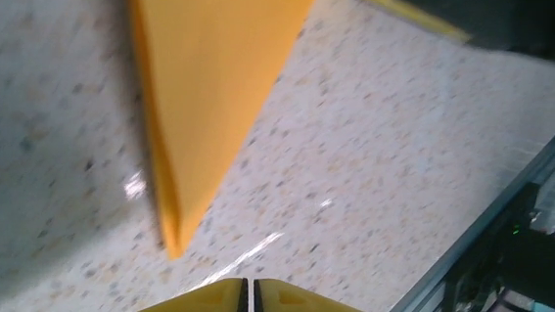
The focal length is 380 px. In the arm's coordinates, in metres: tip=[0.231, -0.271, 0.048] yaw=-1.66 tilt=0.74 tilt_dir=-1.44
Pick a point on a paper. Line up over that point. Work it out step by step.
Paper: pixel (211, 51)
Spot straight below the gripper: (174, 239)
Error right in the image ~ 0.017 m
Error up in the image ~ 0.056 m
Image right, in the arm's axes = (cos(yaw), sin(yaw)) = (cos(-1.66), sin(-1.66)) = (-0.089, -0.996)
Image up, in the arm's axes = (-sin(yaw), cos(yaw)) = (0.996, -0.089)
Move = error right * image right + error up * image up = 0.017 * (-0.089, -0.996) + 0.056 * (0.996, -0.089) = (0.054, -0.022) m
Goal = tip + move = (0.231, -0.271) + (0.054, -0.022) = (0.285, -0.293) m
Distance to move = sqrt(0.054**2 + (-0.022)**2) = 0.058 m
Lined up before the move (within 0.02 m)? 0.058 >= 0.02, so no
